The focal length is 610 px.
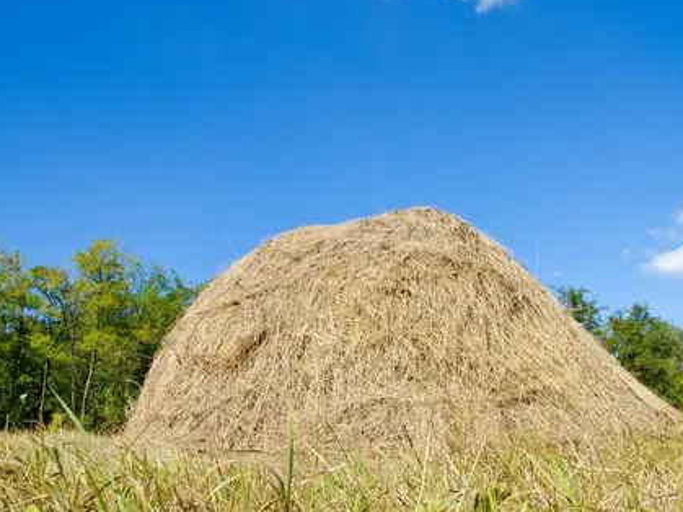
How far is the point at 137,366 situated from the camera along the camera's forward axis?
16.9 meters

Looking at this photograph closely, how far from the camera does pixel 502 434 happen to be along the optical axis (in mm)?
6288

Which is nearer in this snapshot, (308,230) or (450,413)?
(450,413)

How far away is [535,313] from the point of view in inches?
322

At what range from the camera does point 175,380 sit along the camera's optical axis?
28.1 ft

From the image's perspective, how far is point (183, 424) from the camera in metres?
7.72

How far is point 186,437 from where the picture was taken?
294 inches

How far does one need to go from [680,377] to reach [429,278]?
17.9 metres

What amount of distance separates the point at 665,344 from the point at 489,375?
55.2 ft

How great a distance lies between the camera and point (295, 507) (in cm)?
205

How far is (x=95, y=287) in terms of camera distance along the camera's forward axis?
29327 millimetres

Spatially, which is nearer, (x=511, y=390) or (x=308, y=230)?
(x=511, y=390)

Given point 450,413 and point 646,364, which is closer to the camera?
point 450,413

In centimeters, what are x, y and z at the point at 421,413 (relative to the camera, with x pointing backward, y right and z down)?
(-650, 86, 169)

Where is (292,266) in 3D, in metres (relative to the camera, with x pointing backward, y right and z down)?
(-8.92, -0.70, 0.16)

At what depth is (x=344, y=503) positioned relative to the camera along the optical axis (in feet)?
7.62

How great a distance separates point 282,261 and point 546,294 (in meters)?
4.03

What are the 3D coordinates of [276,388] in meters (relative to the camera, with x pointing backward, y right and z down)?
(-7.32, -0.77, 1.59)

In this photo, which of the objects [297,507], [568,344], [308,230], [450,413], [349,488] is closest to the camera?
[297,507]

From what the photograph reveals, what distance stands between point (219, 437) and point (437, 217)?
4462 millimetres

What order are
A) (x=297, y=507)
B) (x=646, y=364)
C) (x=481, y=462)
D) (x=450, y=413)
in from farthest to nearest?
1. (x=646, y=364)
2. (x=450, y=413)
3. (x=481, y=462)
4. (x=297, y=507)

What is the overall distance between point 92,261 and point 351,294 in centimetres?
2563

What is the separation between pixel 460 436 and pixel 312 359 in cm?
206
